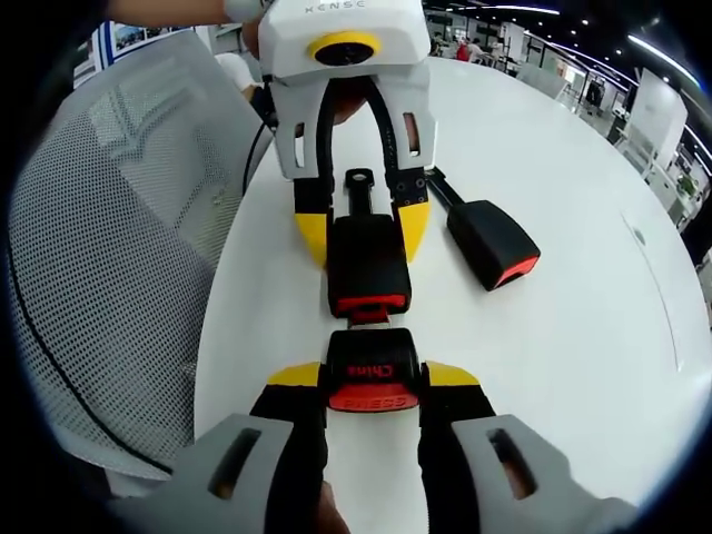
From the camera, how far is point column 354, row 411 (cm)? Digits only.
11.2

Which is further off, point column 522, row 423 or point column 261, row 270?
point column 261, row 270

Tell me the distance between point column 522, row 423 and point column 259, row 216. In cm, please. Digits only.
25.0

